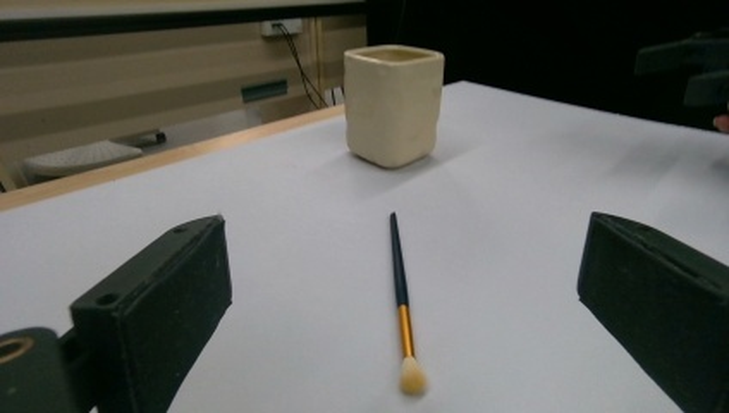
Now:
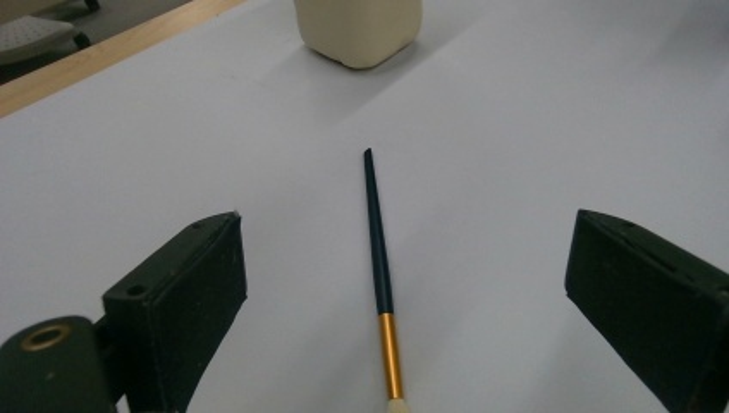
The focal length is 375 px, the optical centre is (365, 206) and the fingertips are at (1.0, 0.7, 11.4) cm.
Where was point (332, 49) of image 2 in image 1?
[370, 151]
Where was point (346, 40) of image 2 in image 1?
[381, 142]
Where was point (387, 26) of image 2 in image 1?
[411, 139]
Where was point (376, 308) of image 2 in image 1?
[395, 305]
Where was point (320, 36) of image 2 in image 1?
[362, 143]
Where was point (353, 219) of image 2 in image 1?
[379, 253]
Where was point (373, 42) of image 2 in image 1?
[401, 147]
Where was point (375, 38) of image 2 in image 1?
[402, 145]
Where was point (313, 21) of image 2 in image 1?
[360, 133]
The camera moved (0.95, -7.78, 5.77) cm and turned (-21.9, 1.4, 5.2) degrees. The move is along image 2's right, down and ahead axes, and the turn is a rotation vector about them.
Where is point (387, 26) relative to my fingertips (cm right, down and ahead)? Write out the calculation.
Same point in image 1: (411, 139)
Lens distortion: small
Corrected for the turn = (411, 139) rotated by (21.9, -1.4, -5.2) degrees = (394, -32)
Shift in y = -32 - 26 = -58 px
Pixels from centre = -32 - 206 = -238 px
Depth = (focal length · move down - pixels from centre · move ahead) / shift = (375 · (-7.78) - (-238) · 5.77) / (-58) = (-2917.5 - (-1373.26)) / (-58) = -1544.24 / (-58) = 26.6 cm
Right of the camera = (x - centre x) · depth / focal length = (387 - 365) · 26.6 / 375 = 1.6 cm
Down from the camera = (y - centre y) · depth / focal length = (26 - 206) · 26.6 / 375 = -12.8 cm
Offset = (right, down, depth) - fingertips = (1.6, -12.8, 26.6) - (1.0, 0.7, 11.4) = (0.6, -13.5, 15.2) cm
Is that point where the fingertips would close? no
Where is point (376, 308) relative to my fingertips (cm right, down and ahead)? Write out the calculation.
Same point in image 1: (395, 305)
Lens distortion: small
Corrected for the turn = (395, 305) rotated by (21.9, -1.4, -5.2) degrees = (387, 157)
Shift in y = 157 - 308 = -151 px
Pixels from centre = 157 - 206 = -49 px
Depth = (focal length · move down - pixels from centre · move ahead) / shift = (375 · (-7.78) - (-49) · 5.77) / (-151) = (-2917.5 - (-282.73)) / (-151) = -2634.77 / (-151) = 17.4 cm
Right of the camera = (x - centre x) · depth / focal length = (376 - 365) · 17.4 / 375 = 0.5 cm
Down from the camera = (y - centre y) · depth / focal length = (308 - 206) · 17.4 / 375 = 4.7 cm
Offset = (right, down, depth) - fingertips = (0.5, 4.7, 17.4) - (1.0, 0.7, 11.4) = (-0.5, 4.0, 6.0) cm
Is that point where the fingertips would close? no
